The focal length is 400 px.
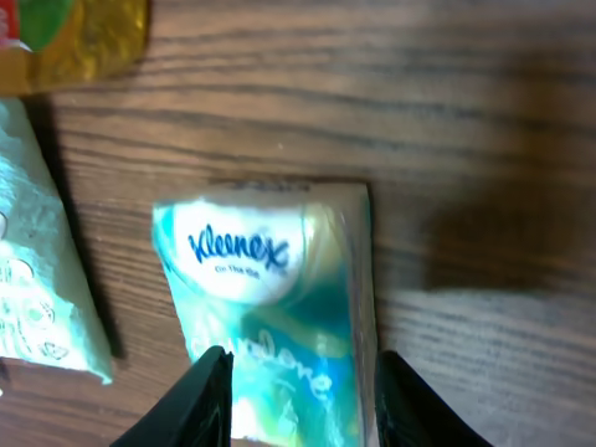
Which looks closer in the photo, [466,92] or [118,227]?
[466,92]

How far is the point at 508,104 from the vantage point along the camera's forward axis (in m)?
0.085

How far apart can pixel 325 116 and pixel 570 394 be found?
0.096 m

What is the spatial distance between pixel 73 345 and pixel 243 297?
0.098 m

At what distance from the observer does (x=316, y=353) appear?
95mm

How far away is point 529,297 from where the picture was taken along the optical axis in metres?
0.097

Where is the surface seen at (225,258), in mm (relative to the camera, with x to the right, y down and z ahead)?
(-17, 8, 95)

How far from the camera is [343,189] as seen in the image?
0.334ft

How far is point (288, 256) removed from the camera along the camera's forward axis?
0.088 m

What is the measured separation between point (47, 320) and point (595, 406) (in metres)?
0.175

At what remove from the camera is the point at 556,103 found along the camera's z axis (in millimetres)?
82

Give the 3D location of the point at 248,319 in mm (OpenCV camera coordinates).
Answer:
(-12, 23, 98)

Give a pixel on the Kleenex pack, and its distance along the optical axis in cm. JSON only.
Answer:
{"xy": [275, 304], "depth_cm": 9.3}

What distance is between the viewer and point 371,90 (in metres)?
0.096

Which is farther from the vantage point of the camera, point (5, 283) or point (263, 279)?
point (5, 283)

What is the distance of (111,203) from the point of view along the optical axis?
0.146m

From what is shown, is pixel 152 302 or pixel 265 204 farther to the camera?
pixel 152 302

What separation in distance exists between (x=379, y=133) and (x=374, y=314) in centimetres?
5.1
